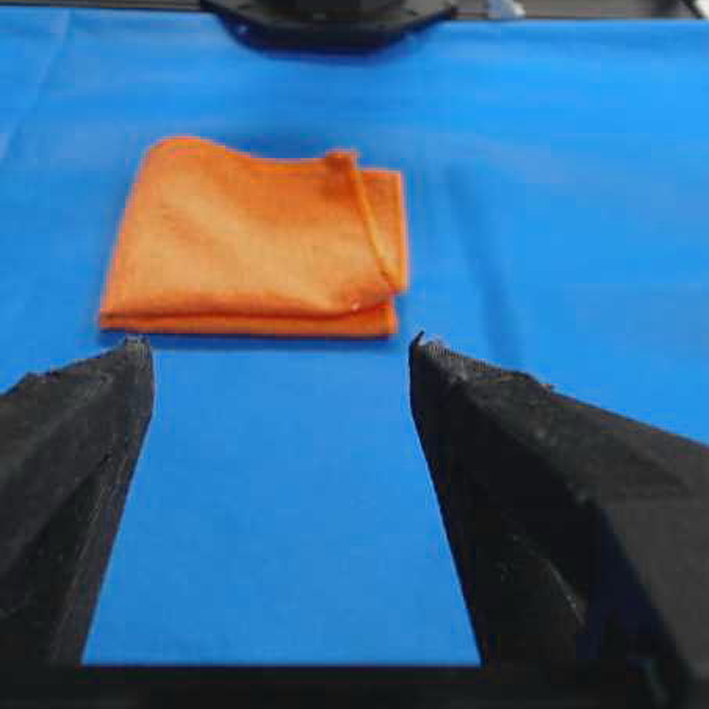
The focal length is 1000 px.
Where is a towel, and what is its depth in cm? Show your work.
Pixel: (259, 240)
Edges: (120, 232), (407, 246)
Size in pixels = sqrt((407 - 120)**2 + (246 - 232)**2) = 287 px
Actual size ~ 15.0 cm
Depth = focal length * actual size / size in pixels = 1000 * 15.0 / 287 = 52.3 cm
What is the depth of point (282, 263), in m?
0.50
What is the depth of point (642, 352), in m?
0.48
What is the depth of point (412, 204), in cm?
58.6
